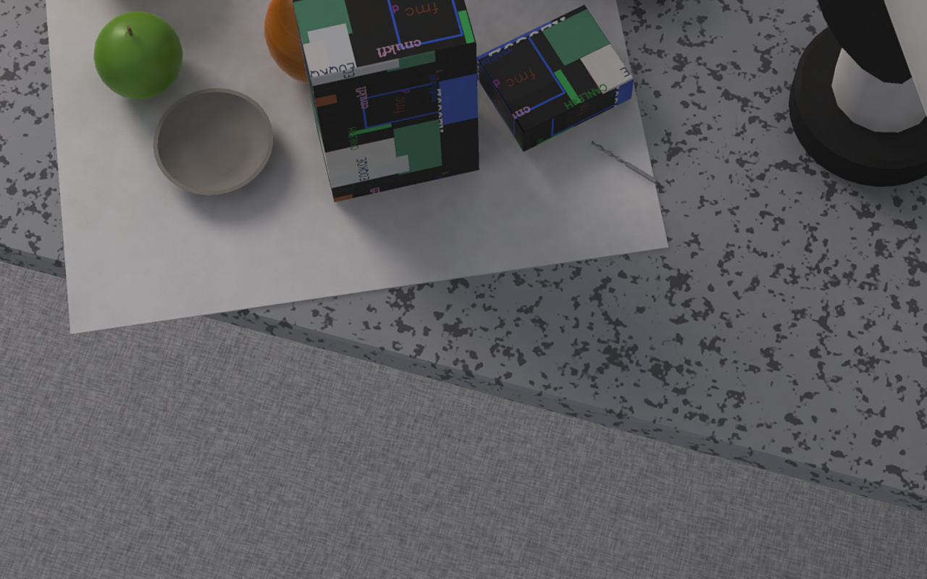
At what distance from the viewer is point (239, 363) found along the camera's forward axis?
2158 mm

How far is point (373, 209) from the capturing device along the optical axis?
4.231ft

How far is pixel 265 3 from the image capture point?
135.5 centimetres

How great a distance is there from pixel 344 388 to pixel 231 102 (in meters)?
0.867

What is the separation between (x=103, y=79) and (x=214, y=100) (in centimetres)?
7.6

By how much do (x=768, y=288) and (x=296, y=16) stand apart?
36.3 cm

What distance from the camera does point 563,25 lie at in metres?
1.310

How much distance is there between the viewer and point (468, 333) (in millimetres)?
1254

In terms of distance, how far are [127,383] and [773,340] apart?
107.7 centimetres

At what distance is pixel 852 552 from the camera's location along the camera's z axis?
2.059 metres

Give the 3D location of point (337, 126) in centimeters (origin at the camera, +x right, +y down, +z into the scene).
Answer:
(-7.9, -10.3, 119.6)

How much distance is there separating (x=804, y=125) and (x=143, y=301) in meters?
0.459

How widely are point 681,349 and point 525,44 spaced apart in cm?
23.8

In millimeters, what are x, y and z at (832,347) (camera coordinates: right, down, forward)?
(242, 38, 1246)

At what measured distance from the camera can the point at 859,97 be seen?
124.3cm

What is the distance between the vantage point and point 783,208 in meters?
1.286

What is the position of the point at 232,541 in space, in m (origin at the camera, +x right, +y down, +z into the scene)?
(-0.252, 0.276, 2.076)

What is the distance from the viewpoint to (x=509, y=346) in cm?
125.0
